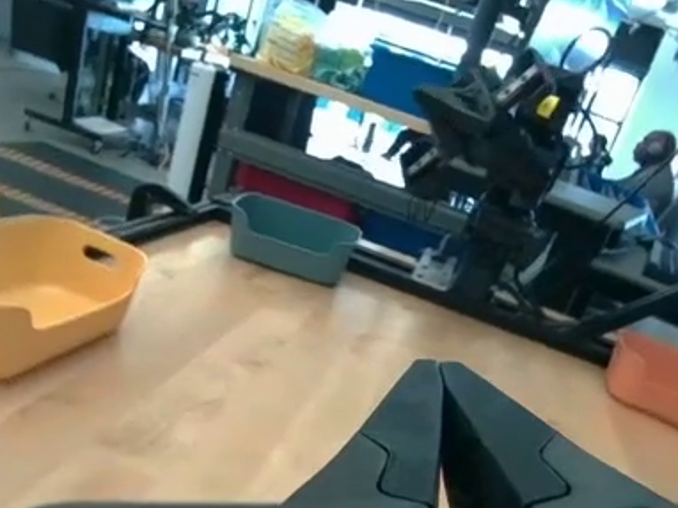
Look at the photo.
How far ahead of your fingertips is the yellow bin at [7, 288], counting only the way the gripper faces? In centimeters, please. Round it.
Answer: 31 cm
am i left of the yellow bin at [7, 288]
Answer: No
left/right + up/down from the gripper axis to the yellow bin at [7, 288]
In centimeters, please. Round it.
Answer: 29 cm left and 9 cm down
